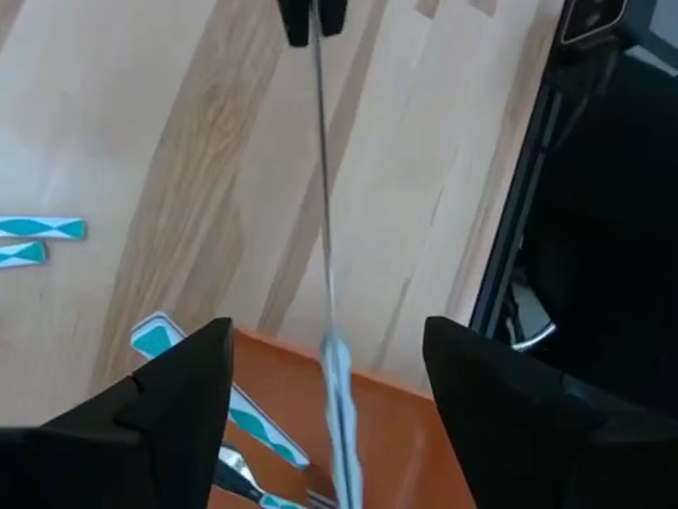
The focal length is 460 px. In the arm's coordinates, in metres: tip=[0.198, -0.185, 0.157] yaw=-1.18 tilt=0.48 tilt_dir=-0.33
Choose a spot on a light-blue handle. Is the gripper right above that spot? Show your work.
Light-blue handle: at (31, 226)
Spot straight below the gripper: (215, 295)
Gap right in the picture ≈ -0.093 m
Gap up in the picture ≈ 0.037 m
Picture right, in the arm's axes = (cos(yaw), sin(yaw)) = (cos(-1.18), sin(-1.18)) = (0.381, -0.925)
Picture up, in the arm's axes = (-sin(yaw), cos(yaw)) = (0.925, 0.381)
Move = gap right · picture right + gap up · picture up = -0.093 · (0.381, -0.925) + 0.037 · (0.925, 0.381) = (-0.001, 0.100) m
New position = tip + move = (0.198, -0.185) + (-0.001, 0.100) = (0.197, -0.085) m
Distance to move = √((-0.001)² + 0.100²) = 0.100 m
Lined up (within 0.02 m)? 0.100 ≥ 0.02, so no
